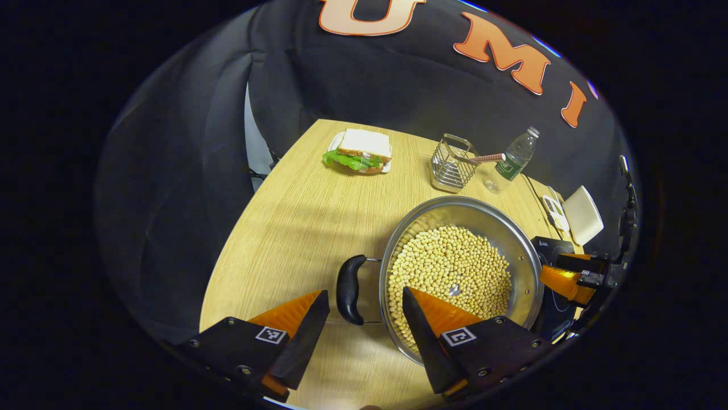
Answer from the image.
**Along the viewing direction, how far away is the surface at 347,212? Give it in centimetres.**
Around 29.5 cm

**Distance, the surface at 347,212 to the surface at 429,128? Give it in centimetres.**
Around 43.7 cm

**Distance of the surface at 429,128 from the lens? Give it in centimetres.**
Around 50.9 cm

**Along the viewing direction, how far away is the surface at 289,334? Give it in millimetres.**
Around 70 mm

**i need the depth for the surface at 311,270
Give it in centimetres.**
Around 22.5 cm

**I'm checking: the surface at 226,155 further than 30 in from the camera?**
No

